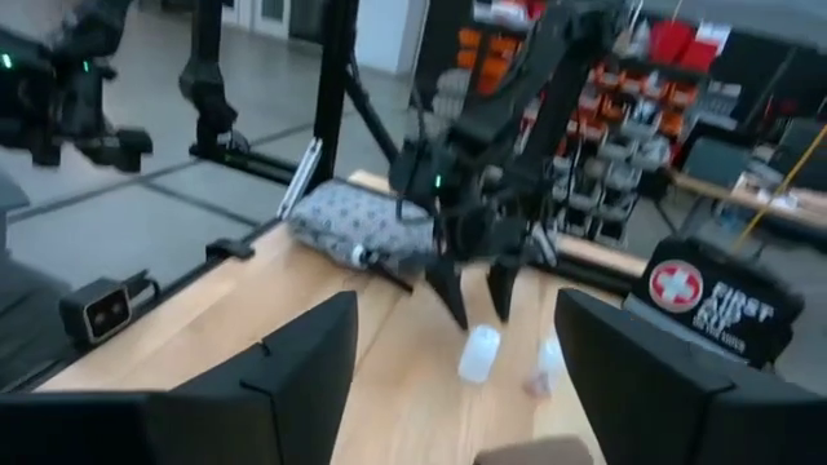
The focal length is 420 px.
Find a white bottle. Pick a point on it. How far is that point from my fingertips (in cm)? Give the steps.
Where the fingertips would meet: at (456, 305), depth ≈ 10.9 cm
White bottle: at (481, 349), depth ≈ 43.8 cm
Forward = object depth − fingertip depth = 43.8 − 10.9 = 32.9 cm
Right of the fingertips ≈ 5.9 cm
Down from the fingertips ≈ 10.2 cm
Straight-line distance = √(forward² + right² + down²) = √(32.9² + 5.9² + 10.2²) = 34.9 cm
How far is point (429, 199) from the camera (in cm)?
46.9
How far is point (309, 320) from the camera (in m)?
0.08
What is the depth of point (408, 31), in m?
4.62
